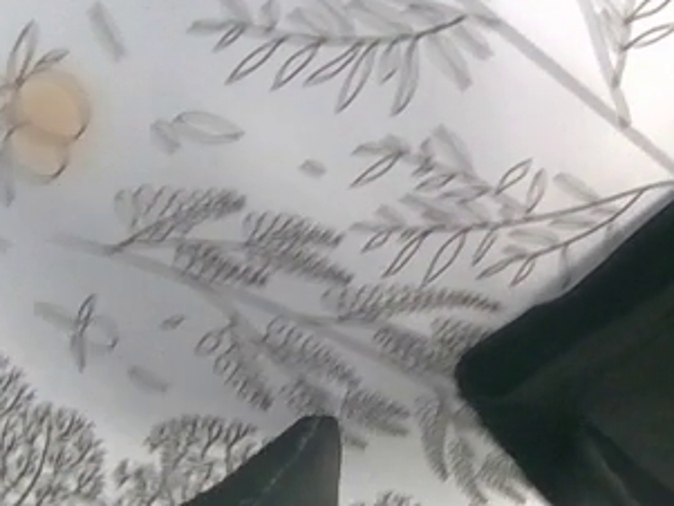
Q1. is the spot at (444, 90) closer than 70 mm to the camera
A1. No.

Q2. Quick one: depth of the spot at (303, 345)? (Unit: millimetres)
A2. 146

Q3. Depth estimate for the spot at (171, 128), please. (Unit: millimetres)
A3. 134

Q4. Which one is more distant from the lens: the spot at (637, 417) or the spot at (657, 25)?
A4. spot at (637, 417)

